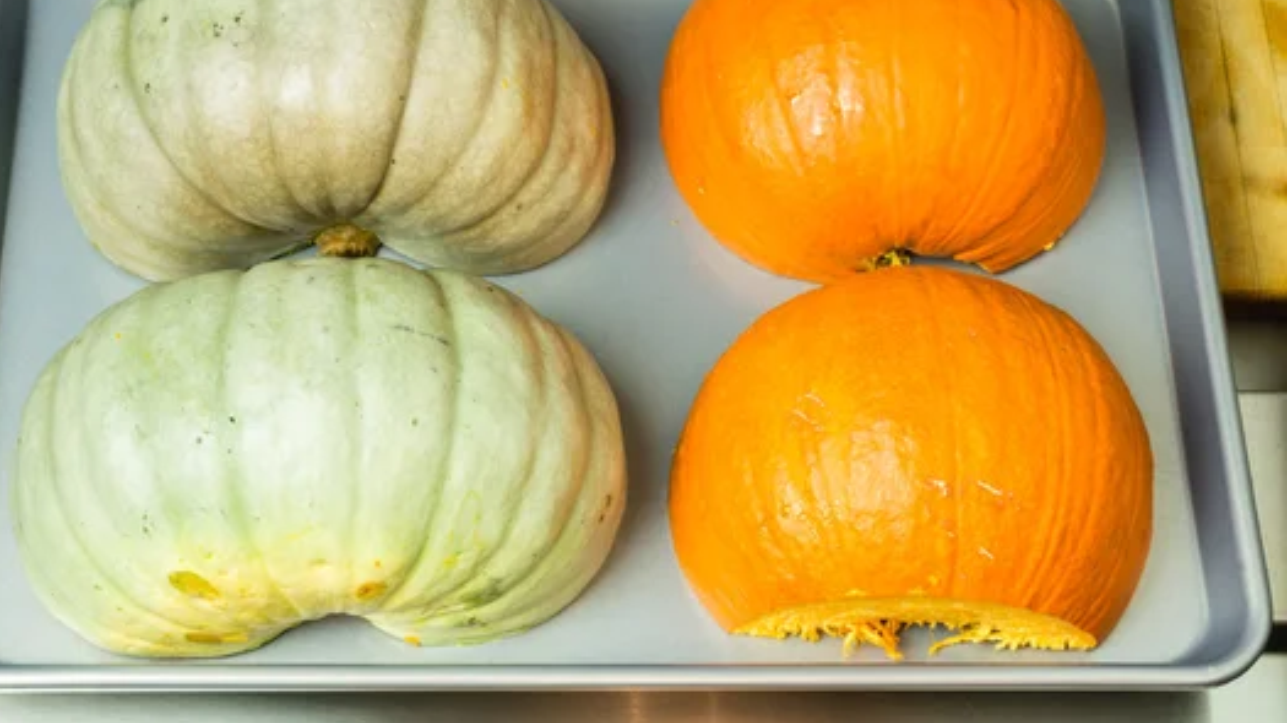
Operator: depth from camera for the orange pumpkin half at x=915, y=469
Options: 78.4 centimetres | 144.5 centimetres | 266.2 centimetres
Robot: 78.4 centimetres
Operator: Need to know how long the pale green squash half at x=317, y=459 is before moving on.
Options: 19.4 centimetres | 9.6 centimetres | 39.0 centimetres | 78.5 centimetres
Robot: 19.4 centimetres
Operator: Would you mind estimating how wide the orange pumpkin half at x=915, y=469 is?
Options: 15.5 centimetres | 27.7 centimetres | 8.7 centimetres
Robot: 15.5 centimetres
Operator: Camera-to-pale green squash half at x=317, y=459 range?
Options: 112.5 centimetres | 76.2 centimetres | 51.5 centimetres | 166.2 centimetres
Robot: 76.2 centimetres
